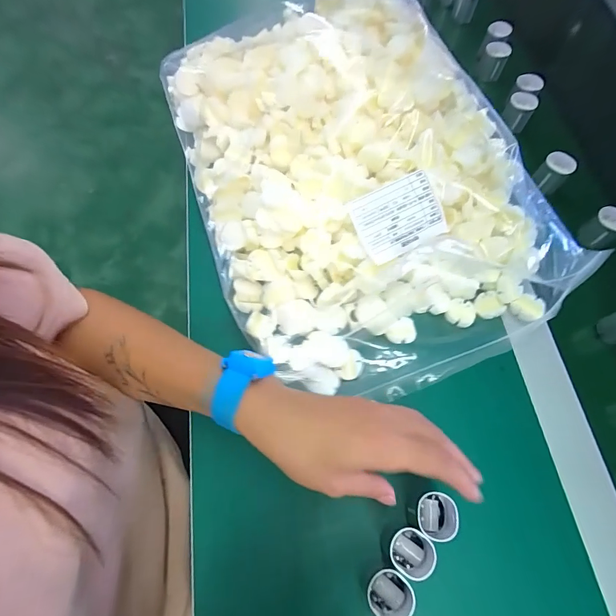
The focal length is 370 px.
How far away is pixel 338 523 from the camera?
0.290m

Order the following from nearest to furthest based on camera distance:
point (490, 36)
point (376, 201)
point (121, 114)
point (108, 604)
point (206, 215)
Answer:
point (108, 604), point (376, 201), point (206, 215), point (490, 36), point (121, 114)

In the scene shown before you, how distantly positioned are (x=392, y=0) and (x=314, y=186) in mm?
247

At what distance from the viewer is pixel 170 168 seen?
52.86 inches

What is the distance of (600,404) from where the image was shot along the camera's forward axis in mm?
370

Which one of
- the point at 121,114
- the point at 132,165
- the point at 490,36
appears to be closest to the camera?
the point at 490,36

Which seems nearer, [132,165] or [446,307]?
[446,307]

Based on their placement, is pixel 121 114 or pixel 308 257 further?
pixel 121 114

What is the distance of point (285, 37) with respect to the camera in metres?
0.388

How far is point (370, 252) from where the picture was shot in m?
0.315

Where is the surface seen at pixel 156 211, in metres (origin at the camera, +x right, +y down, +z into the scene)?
(-0.552, -0.352, 1.359)

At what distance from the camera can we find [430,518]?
0.269m

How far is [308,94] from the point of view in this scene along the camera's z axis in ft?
1.242

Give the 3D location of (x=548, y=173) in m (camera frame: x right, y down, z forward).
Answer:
(0.260, -0.145, 0.403)

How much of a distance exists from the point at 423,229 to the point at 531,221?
10.9cm

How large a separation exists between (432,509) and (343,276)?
0.662 ft

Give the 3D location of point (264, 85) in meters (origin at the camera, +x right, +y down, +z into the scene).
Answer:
(-0.045, -0.229, 0.383)

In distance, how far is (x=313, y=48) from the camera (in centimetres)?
37.2

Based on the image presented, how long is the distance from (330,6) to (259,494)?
49.8 cm

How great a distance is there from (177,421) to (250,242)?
0.238 metres

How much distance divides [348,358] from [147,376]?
0.162m

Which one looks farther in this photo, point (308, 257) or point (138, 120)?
point (138, 120)

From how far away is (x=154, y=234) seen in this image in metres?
1.343
